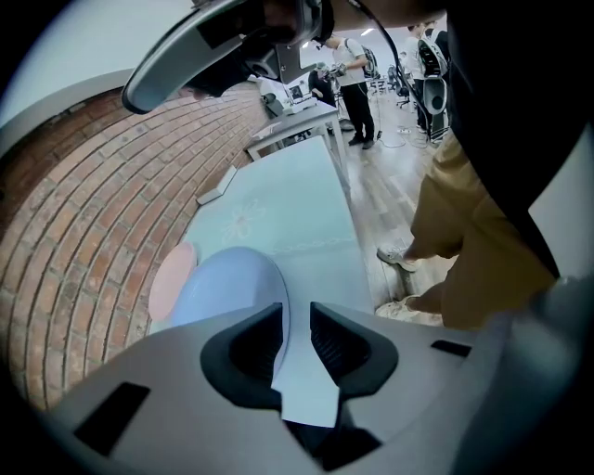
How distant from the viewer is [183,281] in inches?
13.34

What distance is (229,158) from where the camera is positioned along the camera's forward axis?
2.959 feet

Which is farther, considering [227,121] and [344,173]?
[344,173]

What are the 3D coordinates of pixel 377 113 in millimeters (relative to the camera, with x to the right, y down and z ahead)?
(2043, -3126, 2626)

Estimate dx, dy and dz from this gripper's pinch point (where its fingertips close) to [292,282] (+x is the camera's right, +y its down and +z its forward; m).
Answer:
(-0.015, 0.024, 0.114)

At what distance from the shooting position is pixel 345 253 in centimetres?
21.9

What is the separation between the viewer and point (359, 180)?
4.792ft

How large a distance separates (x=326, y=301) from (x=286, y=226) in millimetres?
176

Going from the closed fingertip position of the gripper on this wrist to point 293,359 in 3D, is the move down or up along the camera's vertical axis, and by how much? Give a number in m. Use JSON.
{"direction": "down", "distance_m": 0.113}

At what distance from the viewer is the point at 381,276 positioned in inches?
33.17

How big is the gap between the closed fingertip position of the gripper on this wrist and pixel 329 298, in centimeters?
9.4

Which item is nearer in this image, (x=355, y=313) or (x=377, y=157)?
(x=355, y=313)

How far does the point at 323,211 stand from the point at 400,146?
7.548 feet

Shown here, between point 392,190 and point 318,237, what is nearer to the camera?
point 318,237

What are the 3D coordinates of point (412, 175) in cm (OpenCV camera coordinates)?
(125.0, -65.2, 120.7)

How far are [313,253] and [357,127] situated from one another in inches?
102.25

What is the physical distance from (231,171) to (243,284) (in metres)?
0.643

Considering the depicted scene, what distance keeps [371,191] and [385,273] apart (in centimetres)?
85.5

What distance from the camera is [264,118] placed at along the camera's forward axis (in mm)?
1731

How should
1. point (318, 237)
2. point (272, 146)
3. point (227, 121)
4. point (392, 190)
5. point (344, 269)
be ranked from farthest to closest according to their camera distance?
point (272, 146) > point (392, 190) > point (227, 121) > point (318, 237) > point (344, 269)

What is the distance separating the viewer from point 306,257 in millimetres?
242

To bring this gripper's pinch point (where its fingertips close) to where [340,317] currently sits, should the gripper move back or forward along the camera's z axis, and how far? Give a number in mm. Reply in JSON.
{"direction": "back", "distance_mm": 30}

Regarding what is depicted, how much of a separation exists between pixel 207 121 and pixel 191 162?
16.28 inches

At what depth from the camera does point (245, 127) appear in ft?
3.898

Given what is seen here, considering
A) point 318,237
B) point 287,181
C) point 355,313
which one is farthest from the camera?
point 287,181

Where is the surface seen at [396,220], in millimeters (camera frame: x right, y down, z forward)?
(825, -128, 1023)

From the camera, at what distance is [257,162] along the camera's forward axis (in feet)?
2.118
